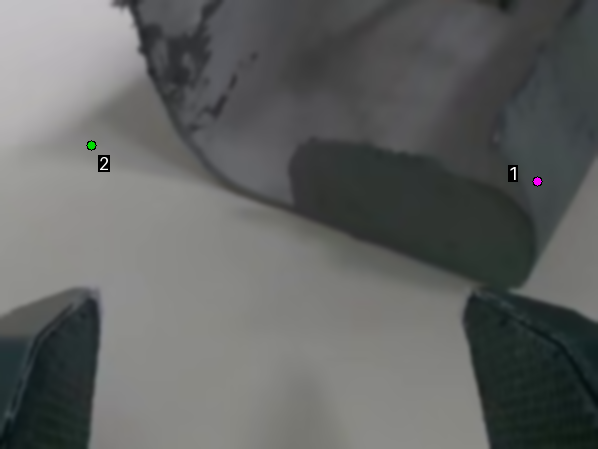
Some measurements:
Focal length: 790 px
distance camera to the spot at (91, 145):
20.7 centimetres
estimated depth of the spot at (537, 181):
16.2 centimetres
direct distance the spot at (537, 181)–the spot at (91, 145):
11.2 centimetres
